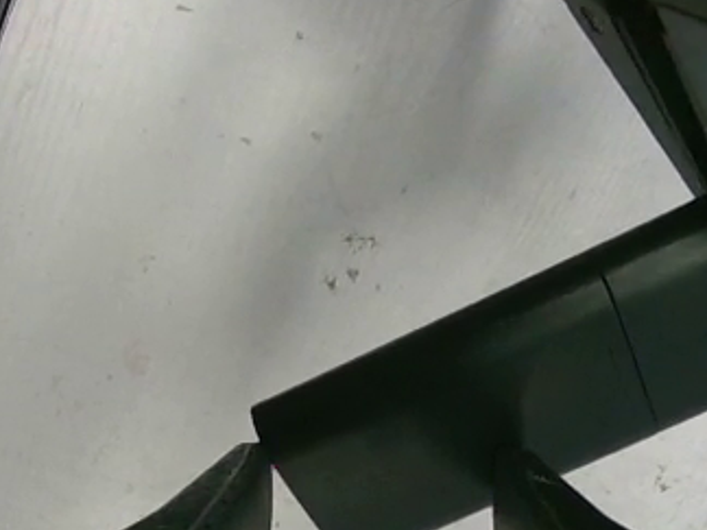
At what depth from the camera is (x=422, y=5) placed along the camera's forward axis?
26.5 cm

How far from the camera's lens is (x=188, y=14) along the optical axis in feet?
0.837

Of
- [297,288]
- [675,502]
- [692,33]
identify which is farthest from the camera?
[675,502]

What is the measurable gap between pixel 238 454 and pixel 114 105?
150 millimetres

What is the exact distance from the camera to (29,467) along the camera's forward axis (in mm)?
277

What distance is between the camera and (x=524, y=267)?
0.948ft

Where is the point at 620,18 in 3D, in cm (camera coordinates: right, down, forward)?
(3.9, -3.6, 12.9)

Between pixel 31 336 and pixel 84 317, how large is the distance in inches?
0.67

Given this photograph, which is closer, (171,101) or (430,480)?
(430,480)

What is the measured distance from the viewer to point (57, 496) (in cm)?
28.1

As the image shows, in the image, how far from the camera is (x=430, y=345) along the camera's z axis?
13.9 cm

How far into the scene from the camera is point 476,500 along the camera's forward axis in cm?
14.6

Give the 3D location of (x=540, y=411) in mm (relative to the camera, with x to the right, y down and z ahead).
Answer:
(31, 24, 140)

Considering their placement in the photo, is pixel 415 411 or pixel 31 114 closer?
pixel 415 411

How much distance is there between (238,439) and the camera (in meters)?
0.286

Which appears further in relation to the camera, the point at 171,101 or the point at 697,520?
the point at 697,520

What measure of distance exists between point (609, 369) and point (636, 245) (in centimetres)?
2.1

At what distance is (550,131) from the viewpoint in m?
0.280

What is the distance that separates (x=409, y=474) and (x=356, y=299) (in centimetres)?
14.2

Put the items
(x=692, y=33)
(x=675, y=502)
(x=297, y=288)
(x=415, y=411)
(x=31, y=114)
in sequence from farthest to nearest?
1. (x=675, y=502)
2. (x=297, y=288)
3. (x=31, y=114)
4. (x=415, y=411)
5. (x=692, y=33)

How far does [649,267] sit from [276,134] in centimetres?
15.5

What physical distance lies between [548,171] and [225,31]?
10.9 centimetres

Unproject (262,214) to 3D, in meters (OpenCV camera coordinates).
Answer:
(-0.028, -0.015, 0.271)
